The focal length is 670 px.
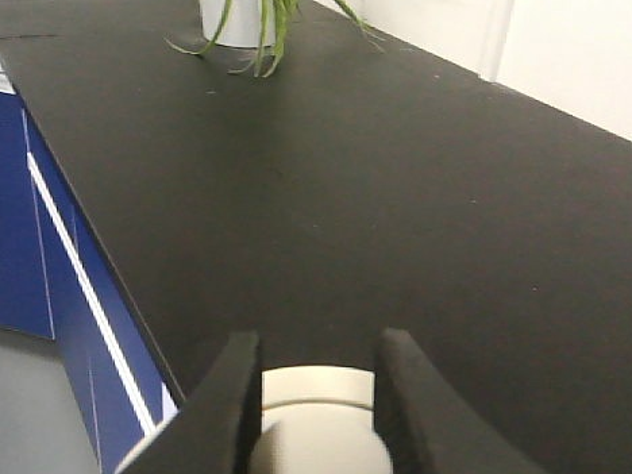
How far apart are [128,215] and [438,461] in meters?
0.644

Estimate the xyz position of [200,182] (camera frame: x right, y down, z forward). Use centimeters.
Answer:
(-13.2, -6.2, 75.6)

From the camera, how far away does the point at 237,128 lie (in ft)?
2.942

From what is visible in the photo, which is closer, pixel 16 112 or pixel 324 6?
pixel 16 112

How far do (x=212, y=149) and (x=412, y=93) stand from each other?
0.397 meters

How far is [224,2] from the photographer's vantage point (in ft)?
3.728

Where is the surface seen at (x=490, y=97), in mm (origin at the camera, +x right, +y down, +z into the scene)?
(287, -230, 1097)

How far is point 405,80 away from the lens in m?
1.141

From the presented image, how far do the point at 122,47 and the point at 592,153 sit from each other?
796 mm

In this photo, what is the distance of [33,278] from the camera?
135.7cm

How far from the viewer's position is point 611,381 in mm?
522

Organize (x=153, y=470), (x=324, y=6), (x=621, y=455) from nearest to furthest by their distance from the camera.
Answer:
1. (x=153, y=470)
2. (x=621, y=455)
3. (x=324, y=6)

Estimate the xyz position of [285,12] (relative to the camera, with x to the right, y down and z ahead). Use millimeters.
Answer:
(-54, -394, 1160)

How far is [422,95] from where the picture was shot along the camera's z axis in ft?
3.535

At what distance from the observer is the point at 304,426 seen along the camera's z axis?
0.099 metres

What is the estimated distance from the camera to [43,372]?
1.524m

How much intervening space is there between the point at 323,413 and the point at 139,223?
598mm

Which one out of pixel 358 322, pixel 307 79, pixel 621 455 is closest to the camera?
pixel 621 455

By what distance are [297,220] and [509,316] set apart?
0.236m

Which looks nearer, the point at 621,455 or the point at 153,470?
the point at 153,470

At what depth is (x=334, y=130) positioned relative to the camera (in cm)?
92.2

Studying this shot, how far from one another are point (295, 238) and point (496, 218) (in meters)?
0.230

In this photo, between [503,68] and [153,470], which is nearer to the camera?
[153,470]
